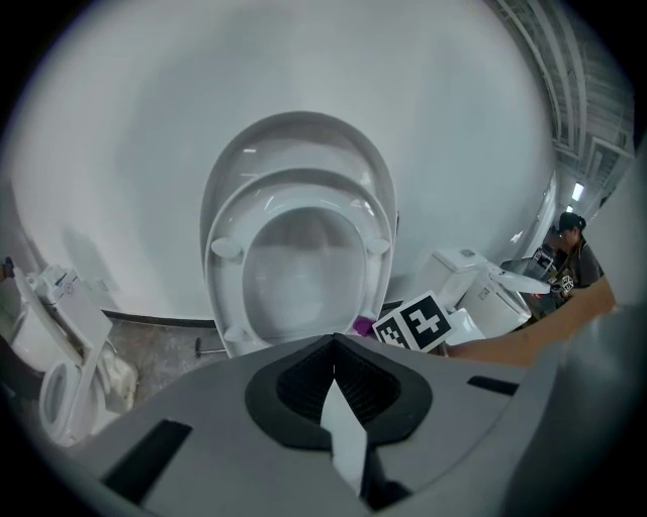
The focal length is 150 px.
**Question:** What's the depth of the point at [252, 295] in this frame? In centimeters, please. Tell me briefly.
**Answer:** The point at [252, 295] lies at roughly 31.3 centimeters from the camera.

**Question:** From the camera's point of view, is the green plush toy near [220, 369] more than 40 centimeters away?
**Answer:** I can't see the green plush toy here.

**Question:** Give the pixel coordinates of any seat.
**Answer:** [298, 218]

